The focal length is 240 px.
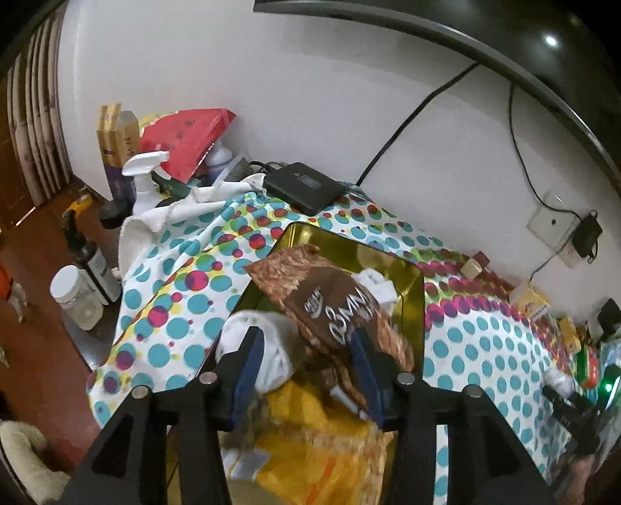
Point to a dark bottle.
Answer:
[89,260]

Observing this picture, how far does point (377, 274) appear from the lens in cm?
23.6

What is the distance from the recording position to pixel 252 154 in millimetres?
447

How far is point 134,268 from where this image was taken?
253mm

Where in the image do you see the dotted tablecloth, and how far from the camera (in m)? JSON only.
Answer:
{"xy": [186, 295], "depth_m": 0.227}

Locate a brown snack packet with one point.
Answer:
[333, 306]

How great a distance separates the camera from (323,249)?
249mm

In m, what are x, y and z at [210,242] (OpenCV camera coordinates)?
(-0.122, -0.032, 0.284)

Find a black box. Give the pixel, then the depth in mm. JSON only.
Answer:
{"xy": [303, 186], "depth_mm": 358}

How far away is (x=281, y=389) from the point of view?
151mm

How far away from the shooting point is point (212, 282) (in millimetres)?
244

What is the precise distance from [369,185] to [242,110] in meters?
0.291

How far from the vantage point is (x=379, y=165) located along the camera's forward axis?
35.7 cm

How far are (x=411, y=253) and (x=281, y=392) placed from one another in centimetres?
27.9

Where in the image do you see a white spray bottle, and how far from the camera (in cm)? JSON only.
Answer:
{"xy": [143, 182], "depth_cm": 28.8}

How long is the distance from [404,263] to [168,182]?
1.290 ft

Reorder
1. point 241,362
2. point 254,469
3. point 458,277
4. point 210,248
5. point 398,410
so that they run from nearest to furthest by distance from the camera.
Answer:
point 398,410, point 241,362, point 254,469, point 210,248, point 458,277

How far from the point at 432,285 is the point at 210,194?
34.1cm

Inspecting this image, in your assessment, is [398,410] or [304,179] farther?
[304,179]

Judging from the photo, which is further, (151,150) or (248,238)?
(151,150)

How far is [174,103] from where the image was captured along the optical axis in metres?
0.423

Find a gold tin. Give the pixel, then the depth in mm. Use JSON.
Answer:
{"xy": [411, 287], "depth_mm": 245}

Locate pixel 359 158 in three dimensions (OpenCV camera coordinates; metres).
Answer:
(0.089, -0.185, 0.366)
